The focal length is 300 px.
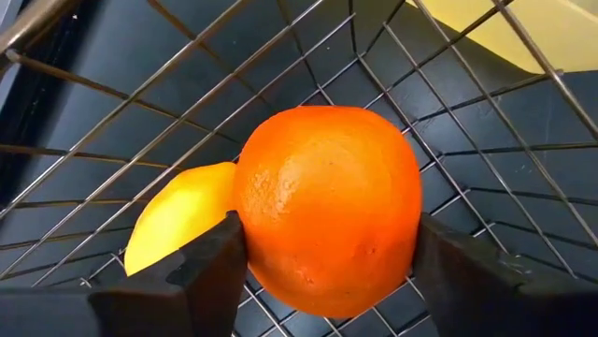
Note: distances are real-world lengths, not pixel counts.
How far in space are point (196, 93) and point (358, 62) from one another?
9.9 cm

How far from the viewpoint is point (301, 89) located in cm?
18.1

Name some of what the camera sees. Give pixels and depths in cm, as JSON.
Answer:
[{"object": "yellow fruit", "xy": [182, 225], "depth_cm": 13.7}, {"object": "orange fruit", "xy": [326, 208], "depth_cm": 8.3}]

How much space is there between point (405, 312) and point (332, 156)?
0.151 m

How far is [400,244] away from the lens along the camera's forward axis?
89 millimetres

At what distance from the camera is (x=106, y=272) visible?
202 mm

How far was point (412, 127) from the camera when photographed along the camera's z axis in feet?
0.584

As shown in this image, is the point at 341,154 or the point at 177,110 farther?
the point at 177,110

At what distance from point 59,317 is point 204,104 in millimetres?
164

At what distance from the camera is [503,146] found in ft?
0.581

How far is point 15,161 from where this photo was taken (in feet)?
0.633

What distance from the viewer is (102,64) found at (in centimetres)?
18.7

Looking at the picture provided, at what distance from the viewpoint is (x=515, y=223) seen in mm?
181

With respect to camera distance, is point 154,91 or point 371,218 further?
point 154,91

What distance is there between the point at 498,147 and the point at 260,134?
152 millimetres

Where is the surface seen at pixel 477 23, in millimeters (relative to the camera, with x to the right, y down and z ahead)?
(58, -48, 99)

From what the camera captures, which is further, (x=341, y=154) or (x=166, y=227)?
(x=166, y=227)

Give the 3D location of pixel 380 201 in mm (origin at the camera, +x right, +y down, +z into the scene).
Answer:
(22, 8, 84)
